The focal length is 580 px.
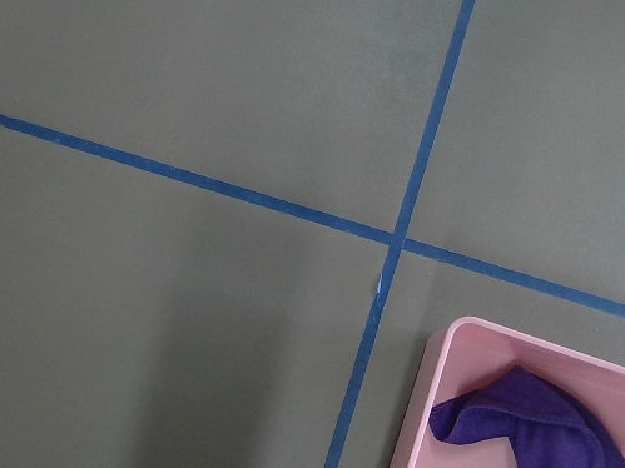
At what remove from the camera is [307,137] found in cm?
47.4

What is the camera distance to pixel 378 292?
0.46 metres

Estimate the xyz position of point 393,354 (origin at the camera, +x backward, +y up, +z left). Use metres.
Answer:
(-0.449, -0.094, -0.063)

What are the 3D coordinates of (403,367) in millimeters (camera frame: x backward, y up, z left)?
(-447, -103, -71)

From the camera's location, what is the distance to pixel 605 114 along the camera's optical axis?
1.555 ft

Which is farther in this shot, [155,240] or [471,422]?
[155,240]

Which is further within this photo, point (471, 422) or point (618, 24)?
point (618, 24)

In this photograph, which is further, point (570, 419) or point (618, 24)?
point (618, 24)

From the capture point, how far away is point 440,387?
0.44 meters

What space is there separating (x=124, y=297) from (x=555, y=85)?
15.41 inches

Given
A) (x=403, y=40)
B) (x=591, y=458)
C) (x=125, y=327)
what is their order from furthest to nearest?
(x=403, y=40) → (x=125, y=327) → (x=591, y=458)

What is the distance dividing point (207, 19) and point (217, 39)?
0.02 m

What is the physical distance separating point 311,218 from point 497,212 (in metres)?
0.15

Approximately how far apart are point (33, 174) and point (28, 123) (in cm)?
4.4

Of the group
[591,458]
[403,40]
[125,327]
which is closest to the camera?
[591,458]

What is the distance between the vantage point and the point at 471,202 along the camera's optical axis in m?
0.47

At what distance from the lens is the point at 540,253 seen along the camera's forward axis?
1.503 ft

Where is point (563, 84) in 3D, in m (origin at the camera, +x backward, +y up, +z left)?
(-0.478, 0.126, -0.210)

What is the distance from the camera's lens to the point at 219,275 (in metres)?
0.46

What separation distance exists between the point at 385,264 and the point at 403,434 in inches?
5.03

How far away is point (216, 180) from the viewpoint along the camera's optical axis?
47.0 cm

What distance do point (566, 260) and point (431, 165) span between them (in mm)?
132

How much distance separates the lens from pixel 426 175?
469mm
